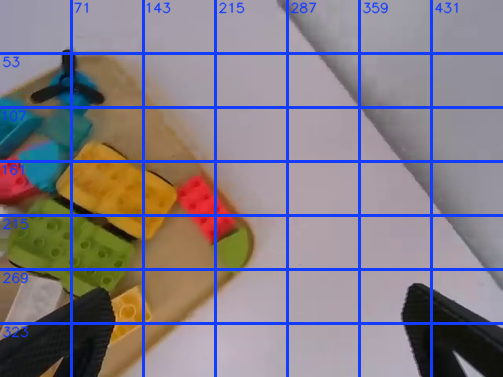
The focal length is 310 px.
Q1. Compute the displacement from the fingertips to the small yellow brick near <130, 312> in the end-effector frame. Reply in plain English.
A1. 11.1 centimetres to the left, 13.9 centimetres down and 12.1 centimetres forward in the hand's frame.

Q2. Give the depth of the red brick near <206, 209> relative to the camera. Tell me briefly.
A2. Roughly 30.5 centimetres from the viewpoint.

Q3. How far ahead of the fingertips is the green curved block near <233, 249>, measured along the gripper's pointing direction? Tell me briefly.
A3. 16.3 centimetres forward.

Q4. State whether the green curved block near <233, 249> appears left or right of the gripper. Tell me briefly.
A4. Left for the green curved block near <233, 249>.

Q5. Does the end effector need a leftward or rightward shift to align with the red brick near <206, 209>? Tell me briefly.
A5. My answer: left.

